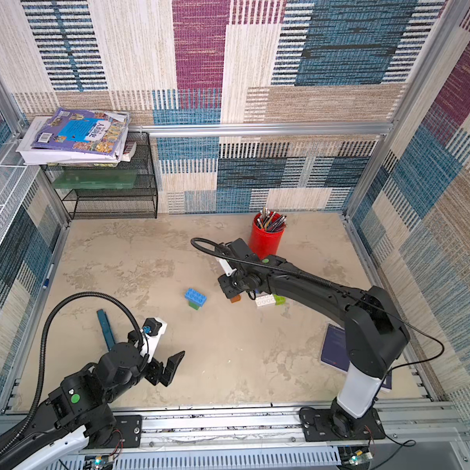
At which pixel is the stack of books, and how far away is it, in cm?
(68, 137), 80.6 cm
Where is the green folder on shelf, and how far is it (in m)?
(60, 179), 1.004 m
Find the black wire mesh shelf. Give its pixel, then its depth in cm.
(125, 188), 96.1 cm
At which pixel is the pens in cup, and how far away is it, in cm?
(271, 221), 103.9 cm
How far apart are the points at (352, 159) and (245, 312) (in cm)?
68.3
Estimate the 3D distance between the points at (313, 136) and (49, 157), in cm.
83.4
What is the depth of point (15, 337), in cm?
92.4
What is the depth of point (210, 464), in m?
0.711
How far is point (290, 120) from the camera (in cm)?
96.2
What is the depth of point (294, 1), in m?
0.712
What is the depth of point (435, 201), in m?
0.822
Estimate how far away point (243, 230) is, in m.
1.191
